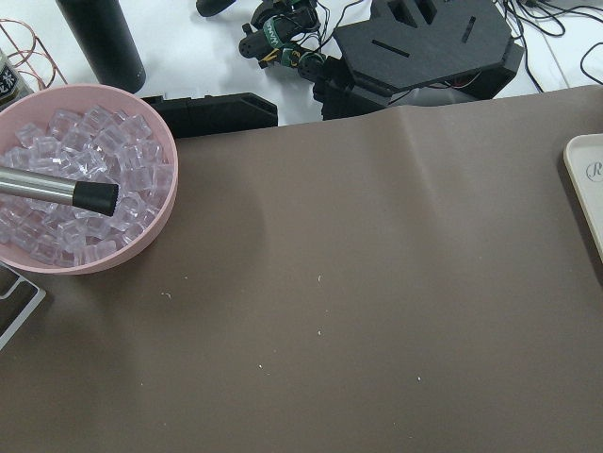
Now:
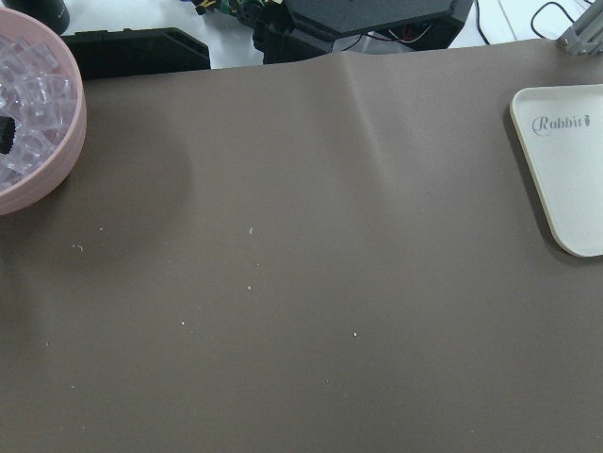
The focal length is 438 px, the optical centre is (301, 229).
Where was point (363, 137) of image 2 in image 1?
[421, 187]
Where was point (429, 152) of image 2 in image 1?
[485, 200]
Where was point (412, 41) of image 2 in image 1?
[463, 86]
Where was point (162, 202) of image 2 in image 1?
[239, 252]
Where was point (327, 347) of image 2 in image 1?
[393, 390]
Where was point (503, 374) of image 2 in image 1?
[564, 419]
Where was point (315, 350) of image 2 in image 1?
[382, 393]
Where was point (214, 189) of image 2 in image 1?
[285, 239]
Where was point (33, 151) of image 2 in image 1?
[130, 210]
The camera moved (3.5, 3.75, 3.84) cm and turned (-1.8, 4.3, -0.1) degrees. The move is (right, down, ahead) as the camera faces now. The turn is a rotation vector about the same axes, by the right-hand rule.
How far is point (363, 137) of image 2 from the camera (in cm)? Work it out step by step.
Same point in image 1: (421, 187)
Lens distortion: small
Corrected for the turn = (421, 187) rotated by (1.8, -4.3, 0.1) degrees = (387, 174)
Shift in y = 174 - 137 = 37 px
Pixels from centre = 174 - 229 = -55 px
Depth = (focal length × move down - pixels from centre × move ahead) / shift = (438 × 3.75 - (-55) × 3.84) / 37 = (1642.5 - (-211.2)) / 37 = 1853.7 / 37 = 50.1 cm
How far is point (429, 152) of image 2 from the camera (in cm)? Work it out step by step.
Same point in image 1: (485, 200)
Lens distortion: small
Corrected for the turn = (485, 200) rotated by (1.8, -4.3, 0.1) degrees = (448, 187)
Shift in y = 187 - 152 = 35 px
Pixels from centre = 187 - 229 = -42 px
Depth = (focal length × move down - pixels from centre × move ahead) / shift = (438 × 3.75 - (-42) × 3.84) / 35 = (1642.5 - (-161.28)) / 35 = 1803.78 / 35 = 51.5 cm
